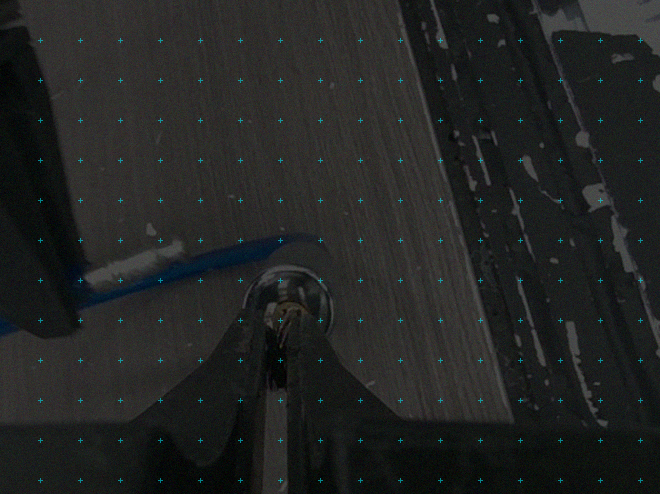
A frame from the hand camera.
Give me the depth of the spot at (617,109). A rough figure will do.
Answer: 12 inches
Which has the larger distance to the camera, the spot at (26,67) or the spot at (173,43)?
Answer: the spot at (173,43)
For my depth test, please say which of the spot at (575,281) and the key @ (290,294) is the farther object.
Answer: the spot at (575,281)
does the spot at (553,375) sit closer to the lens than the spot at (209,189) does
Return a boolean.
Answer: true
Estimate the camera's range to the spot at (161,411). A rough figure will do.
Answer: 3 inches
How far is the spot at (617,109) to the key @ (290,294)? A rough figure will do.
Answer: 9 inches
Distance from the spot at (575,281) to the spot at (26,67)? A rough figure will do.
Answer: 10 inches
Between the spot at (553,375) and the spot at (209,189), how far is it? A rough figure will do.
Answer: 9 inches
